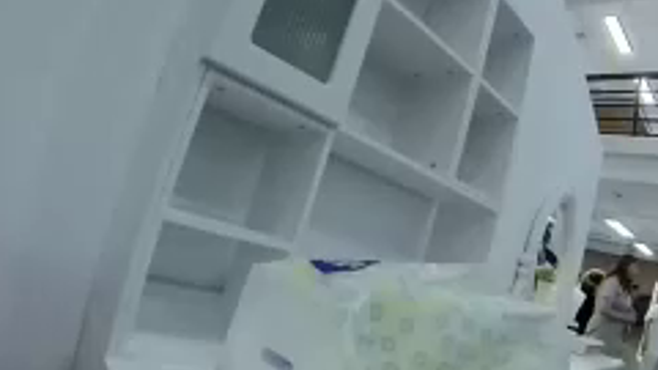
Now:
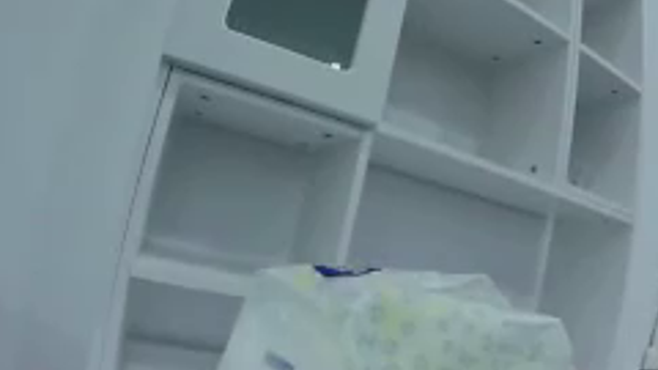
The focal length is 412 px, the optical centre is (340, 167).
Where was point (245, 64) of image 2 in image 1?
[259, 71]
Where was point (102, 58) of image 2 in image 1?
[112, 32]
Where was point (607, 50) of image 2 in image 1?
[499, 83]
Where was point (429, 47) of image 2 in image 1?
[367, 59]
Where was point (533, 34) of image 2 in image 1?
[448, 65]
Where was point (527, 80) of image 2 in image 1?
[436, 96]
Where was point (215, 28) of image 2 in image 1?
[242, 41]
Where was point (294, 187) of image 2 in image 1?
[256, 158]
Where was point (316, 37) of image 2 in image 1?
[307, 54]
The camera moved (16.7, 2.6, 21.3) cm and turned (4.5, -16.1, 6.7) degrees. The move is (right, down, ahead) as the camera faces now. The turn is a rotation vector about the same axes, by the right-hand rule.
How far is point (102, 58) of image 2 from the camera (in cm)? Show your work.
Same point in image 1: (112, 32)
Lens distortion: too large to triangulate
Depth ~ 66.5 cm
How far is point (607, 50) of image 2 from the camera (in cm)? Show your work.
Same point in image 1: (499, 83)
Lens distortion: too large to triangulate
Depth ~ 95.8 cm
